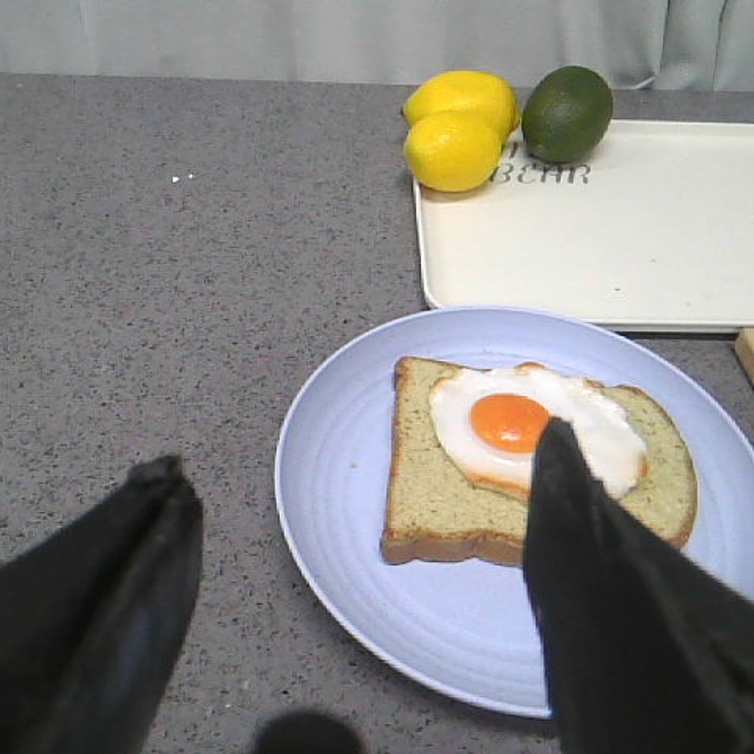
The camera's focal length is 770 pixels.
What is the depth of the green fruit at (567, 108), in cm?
58.4
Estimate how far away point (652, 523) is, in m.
0.337
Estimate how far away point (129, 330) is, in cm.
45.6
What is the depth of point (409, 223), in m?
0.553
